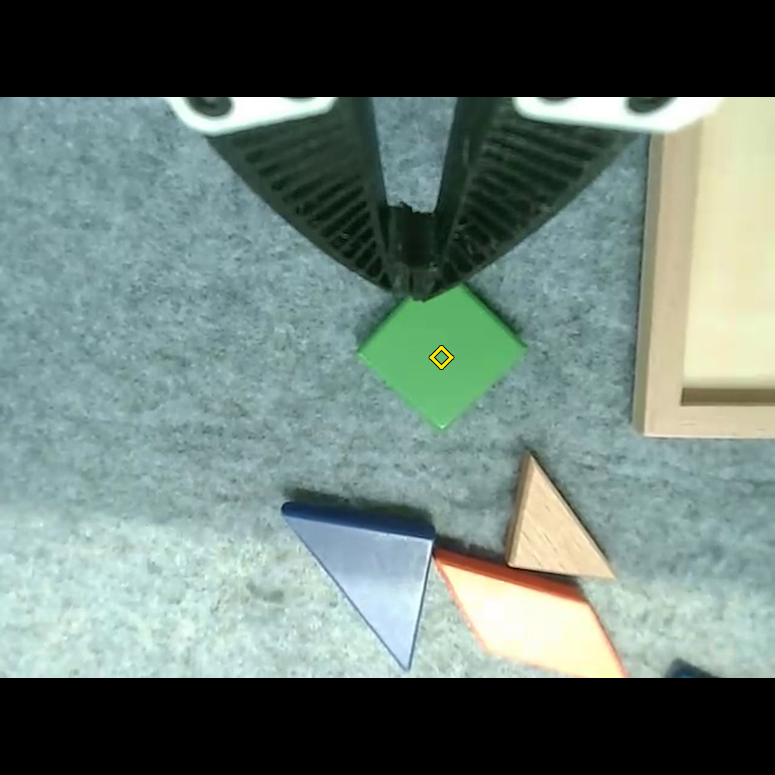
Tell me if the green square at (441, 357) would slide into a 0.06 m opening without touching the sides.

Yes.

